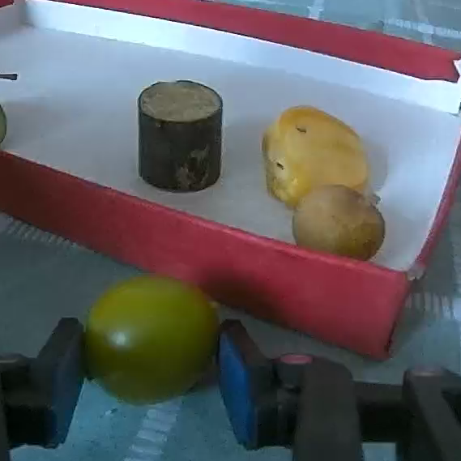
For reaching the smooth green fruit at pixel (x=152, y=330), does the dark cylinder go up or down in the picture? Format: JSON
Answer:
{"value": "down"}
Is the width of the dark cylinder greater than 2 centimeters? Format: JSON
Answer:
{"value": true}
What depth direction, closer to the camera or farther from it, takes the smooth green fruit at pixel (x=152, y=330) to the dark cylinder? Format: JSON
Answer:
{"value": "farther"}
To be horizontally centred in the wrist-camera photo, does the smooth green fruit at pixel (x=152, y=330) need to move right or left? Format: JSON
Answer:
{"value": "right"}
